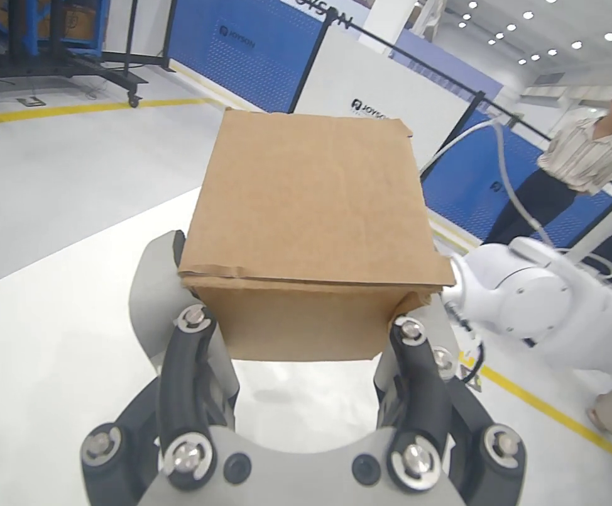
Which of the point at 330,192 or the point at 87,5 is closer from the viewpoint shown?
the point at 330,192

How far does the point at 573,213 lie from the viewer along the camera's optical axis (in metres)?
2.564

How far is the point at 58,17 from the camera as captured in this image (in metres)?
1.816

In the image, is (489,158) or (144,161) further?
(489,158)

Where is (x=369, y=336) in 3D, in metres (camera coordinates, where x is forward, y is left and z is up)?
(0.119, -0.025, -0.033)

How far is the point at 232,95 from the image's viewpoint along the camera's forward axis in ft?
10.377

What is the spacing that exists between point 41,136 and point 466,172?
3145mm

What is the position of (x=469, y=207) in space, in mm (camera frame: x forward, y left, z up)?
(2913, -1601, 446)

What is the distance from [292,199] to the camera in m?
0.102

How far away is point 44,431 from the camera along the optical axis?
0.260 meters

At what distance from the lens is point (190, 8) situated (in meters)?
2.833

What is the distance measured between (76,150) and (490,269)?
1954mm

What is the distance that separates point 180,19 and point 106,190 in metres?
2.541

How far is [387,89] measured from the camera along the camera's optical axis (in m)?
2.648

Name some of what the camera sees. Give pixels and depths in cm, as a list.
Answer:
- carton (310, 221): 9.7 cm

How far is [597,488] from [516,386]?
1.902 feet

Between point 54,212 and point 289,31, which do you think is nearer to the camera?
point 54,212

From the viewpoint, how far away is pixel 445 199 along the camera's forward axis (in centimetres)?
294.6
